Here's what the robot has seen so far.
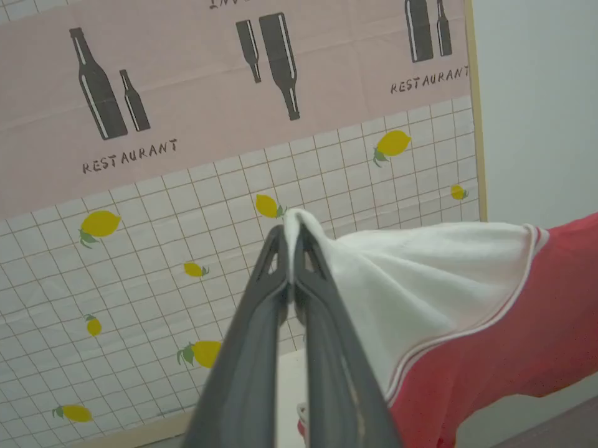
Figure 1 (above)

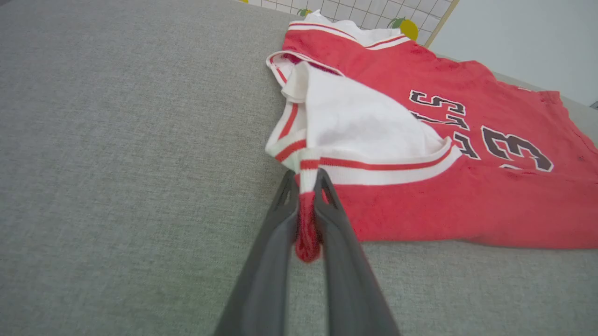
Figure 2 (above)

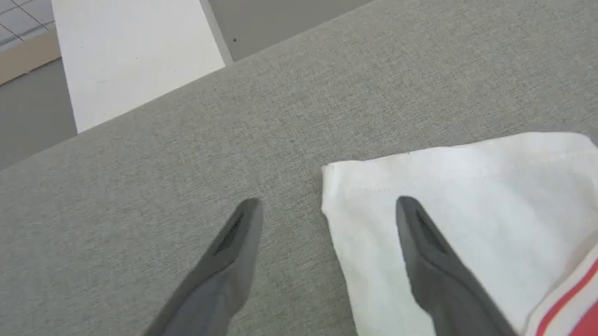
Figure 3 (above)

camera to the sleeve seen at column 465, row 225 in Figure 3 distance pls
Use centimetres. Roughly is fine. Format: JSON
{"answer_cm": 15}
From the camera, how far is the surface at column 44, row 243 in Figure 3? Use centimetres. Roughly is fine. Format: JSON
{"answer_cm": 19}
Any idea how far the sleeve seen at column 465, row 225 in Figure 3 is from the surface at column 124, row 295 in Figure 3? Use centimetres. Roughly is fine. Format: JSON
{"answer_cm": 17}
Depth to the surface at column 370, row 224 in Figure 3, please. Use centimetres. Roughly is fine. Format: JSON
{"answer_cm": 16}
